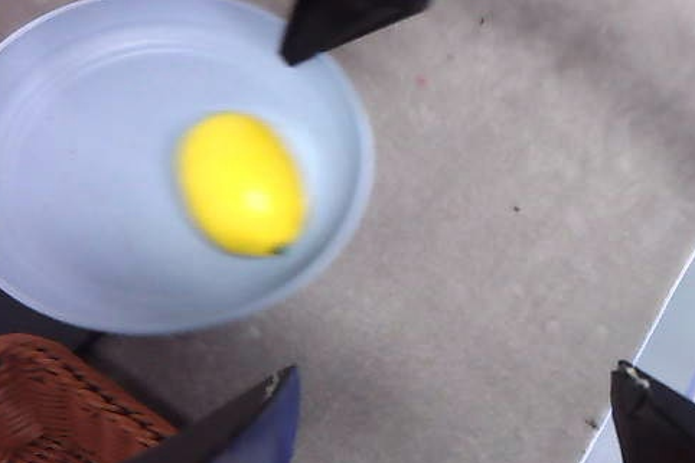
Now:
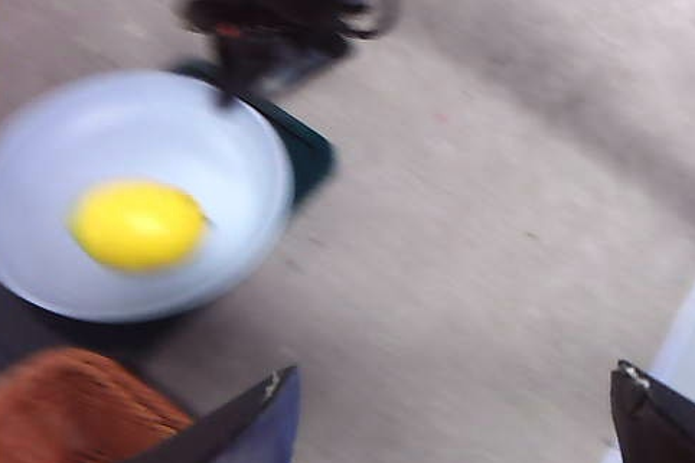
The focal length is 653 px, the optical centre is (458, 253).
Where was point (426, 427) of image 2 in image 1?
[401, 410]
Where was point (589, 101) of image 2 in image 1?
[576, 65]
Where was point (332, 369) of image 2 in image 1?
[302, 350]
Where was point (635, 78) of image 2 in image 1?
[625, 40]
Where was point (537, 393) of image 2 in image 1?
[517, 373]
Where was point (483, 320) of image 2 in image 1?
[463, 297]
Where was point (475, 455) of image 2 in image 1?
[452, 438]
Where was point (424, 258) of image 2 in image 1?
[401, 232]
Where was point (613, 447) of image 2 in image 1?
on the gripper
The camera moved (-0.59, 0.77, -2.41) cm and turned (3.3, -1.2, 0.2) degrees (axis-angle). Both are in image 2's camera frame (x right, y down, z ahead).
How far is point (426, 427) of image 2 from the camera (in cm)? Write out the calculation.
Match in image 1: (401, 410)
Lens distortion: small
With the camera's turn undone = (401, 410) rotated by (-3.3, 1.2, -0.2) degrees = (415, 450)
Parallax in y = 450 - 427 = 23 px
Pixels from centre = 450 - 253 = 197 px
Depth = (focal length · move down - pixels from centre · move ahead) / parallax = (653 · 0.77 - 197 · (-2.41)) / 23 = (502.81 - (-474.77)) / 23 = 977.58 / 23 = 42.5 cm
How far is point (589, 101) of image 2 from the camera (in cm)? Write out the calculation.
Match in image 1: (576, 65)
Lens distortion: small
With the camera's turn undone = (576, 65) rotated by (-3.3, 1.2, -0.2) degrees = (588, 104)
Parallax in y = 104 - 101 = 3 px, too small to triangulate
Depth ≈ 60.1 cm
